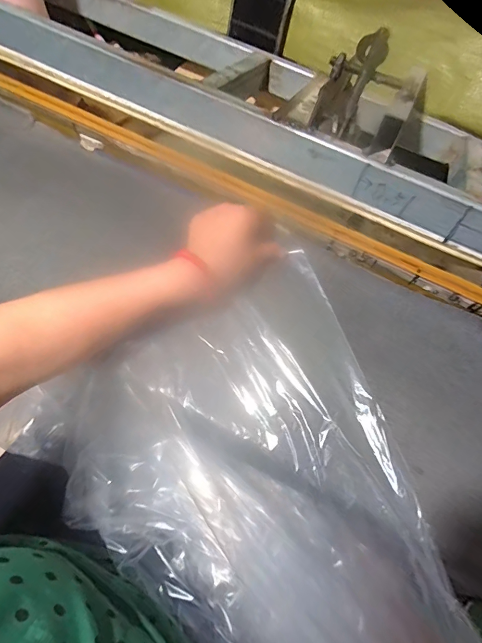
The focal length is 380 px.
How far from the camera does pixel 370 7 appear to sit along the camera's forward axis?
0.456 metres

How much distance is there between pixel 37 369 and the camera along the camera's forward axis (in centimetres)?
30.5

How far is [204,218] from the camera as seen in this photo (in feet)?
1.334

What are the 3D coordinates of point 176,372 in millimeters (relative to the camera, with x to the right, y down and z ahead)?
(-66, 52, 385)

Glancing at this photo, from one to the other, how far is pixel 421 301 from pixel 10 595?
1.482 ft

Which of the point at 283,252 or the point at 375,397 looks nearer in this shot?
the point at 375,397

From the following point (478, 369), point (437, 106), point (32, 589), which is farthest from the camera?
point (437, 106)

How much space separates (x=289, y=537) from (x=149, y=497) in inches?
6.59

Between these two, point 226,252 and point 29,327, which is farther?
point 226,252

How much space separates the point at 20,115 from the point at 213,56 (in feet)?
0.895

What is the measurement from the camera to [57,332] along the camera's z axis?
0.308 meters

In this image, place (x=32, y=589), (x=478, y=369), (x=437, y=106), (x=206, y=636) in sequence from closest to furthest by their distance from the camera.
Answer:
(x=32, y=589) → (x=206, y=636) → (x=478, y=369) → (x=437, y=106)

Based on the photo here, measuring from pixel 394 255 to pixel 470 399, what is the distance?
0.173m

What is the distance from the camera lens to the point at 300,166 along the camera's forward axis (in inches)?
15.09

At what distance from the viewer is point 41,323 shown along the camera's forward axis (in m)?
0.301

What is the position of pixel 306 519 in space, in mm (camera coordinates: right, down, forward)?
(78, 235, 452)

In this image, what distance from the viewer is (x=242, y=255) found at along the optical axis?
1.382 feet

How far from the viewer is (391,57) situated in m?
0.477

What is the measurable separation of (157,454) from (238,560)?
0.150m

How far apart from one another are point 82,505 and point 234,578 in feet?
0.628

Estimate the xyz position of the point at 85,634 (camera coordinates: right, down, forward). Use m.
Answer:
(-0.094, 0.188, 0.228)

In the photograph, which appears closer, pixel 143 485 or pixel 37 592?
pixel 37 592

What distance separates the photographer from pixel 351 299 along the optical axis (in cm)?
44.6
